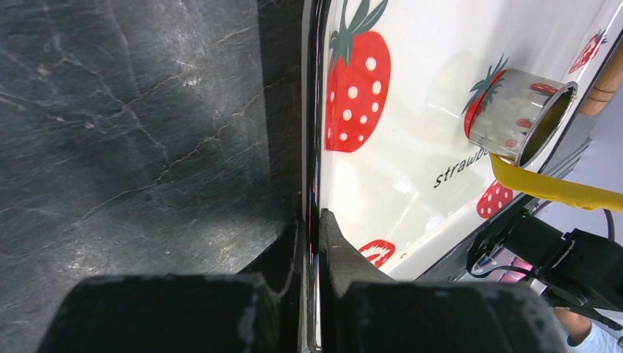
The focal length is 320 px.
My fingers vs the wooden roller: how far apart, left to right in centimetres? right 30.8cm
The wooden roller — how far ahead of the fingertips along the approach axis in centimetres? 20.3cm
